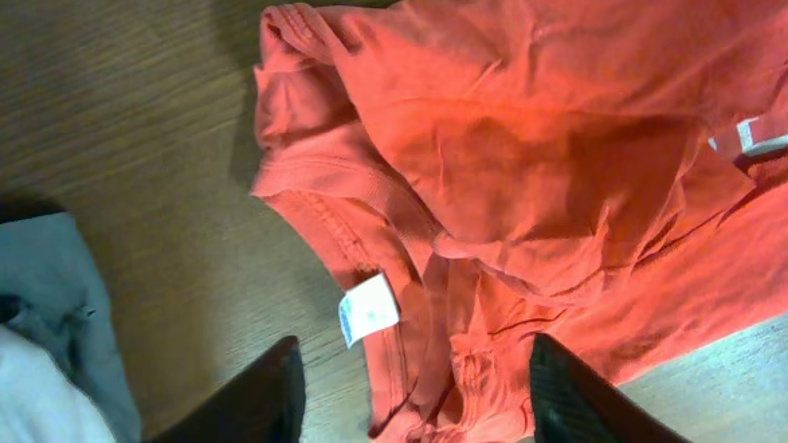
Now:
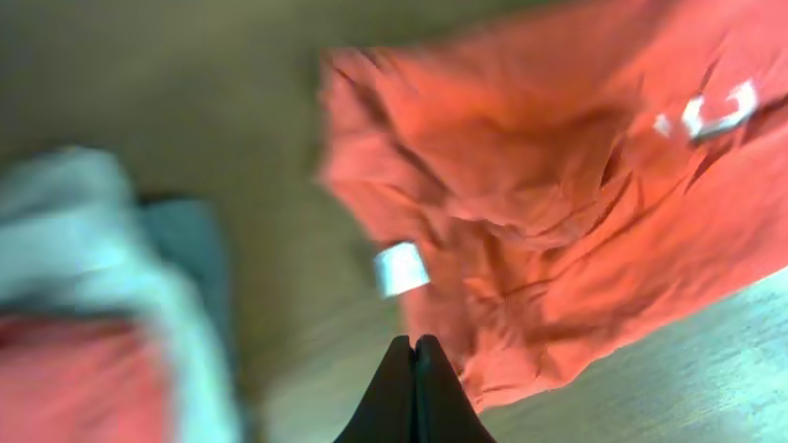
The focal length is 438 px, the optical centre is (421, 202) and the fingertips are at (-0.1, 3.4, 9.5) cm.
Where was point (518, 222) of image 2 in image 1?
[534, 279]
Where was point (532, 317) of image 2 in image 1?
[521, 358]
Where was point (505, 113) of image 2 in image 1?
[525, 117]
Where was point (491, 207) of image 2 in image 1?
[500, 256]
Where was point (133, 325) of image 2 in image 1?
out of view
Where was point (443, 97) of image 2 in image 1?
[439, 89]
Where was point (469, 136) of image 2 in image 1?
[473, 149]
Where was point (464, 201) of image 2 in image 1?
[463, 244]
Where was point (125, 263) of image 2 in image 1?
out of view
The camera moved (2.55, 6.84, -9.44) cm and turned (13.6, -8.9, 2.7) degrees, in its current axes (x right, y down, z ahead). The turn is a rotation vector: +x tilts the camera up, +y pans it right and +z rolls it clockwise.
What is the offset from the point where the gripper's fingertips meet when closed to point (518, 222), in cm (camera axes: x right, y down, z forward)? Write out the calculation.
In image 1: (534, 279)
Lens distortion: small
Corrected for the turn = (534, 279) rotated by (-13.6, 8.9, -2.7) degrees = (629, 393)
Shift in y = 393 - 222 = 171 px
Pixels from centre = 393 - 202 = 191 px
Depth = (focal length × move down - pixels from centre × move ahead) / shift = (438 × 6.84 - 191 × (-9.44)) / 171 = (2995.92 - (-1803.04)) / 171 = 4798.96 / 171 = 28.1 cm
Right of the camera = (x - centre x) × depth / focal length = (518 - 421) × 28.1 / 438 = 6.2 cm
Down from the camera = (y - centre y) × depth / focal length = (222 - 202) × 28.1 / 438 = 1.3 cm
Offset = (right, down, depth) - fingertips = (6.2, 1.3, 28.1) - (-0.1, 3.4, 9.5) = (6.3, -2.1, 18.6) cm
Between the fingers? no
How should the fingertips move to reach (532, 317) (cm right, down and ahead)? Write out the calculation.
In image 1: (521, 358)
Lens distortion: small
Corrected for the turn = (521, 358) rotated by (-13.6, 8.9, -2.7) degrees = (626, 494)
Shift in y = 494 - 317 = 177 px
Pixels from centre = 494 - 202 = 292 px
Depth = (focal length × move down - pixels from centre × move ahead) / shift = (438 × 6.84 - 292 × (-9.44)) / 177 = (2995.92 - (-2756.48)) / 177 = 5752.4 / 177 = 32.5 cm
Right of the camera = (x - centre x) × depth / focal length = (532 - 421) × 32.5 / 438 = 8.2 cm
Down from the camera = (y - centre y) × depth / focal length = (317 - 202) × 32.5 / 438 = 8.5 cm
Offset = (right, down, depth) - fingertips = (8.2, 8.5, 32.5) - (-0.1, 3.4, 9.5) = (8.3, 5.1, 23.0) cm
Between the fingers? no
